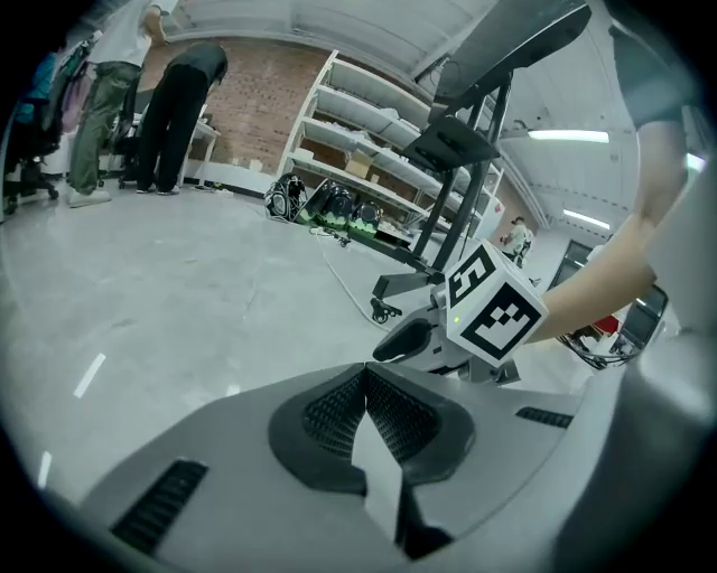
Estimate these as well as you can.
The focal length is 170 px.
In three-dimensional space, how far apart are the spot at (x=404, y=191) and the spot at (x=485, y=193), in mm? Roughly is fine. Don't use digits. one thousand three hundred thirty millimetres
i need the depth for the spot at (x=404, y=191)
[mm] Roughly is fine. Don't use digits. two thousand four hundred thirty-two millimetres
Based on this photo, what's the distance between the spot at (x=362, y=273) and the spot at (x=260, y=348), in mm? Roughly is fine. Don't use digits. five hundred thirty-one millimetres
